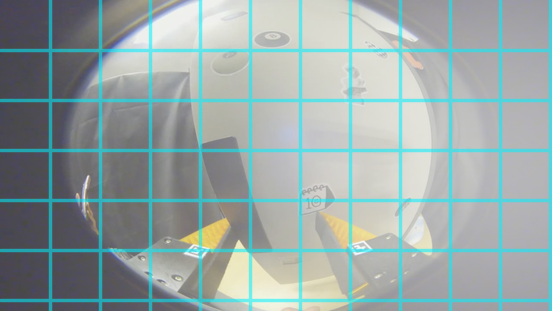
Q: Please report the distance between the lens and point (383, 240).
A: 66mm
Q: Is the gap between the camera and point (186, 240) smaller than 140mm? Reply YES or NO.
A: YES
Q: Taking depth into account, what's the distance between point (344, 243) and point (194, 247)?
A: 112mm
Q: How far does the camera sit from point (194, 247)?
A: 70mm
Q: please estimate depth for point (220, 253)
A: 78mm
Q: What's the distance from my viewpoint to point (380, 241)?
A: 67mm
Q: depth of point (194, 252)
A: 63mm
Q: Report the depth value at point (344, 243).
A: 83mm
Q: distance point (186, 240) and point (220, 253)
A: 31mm
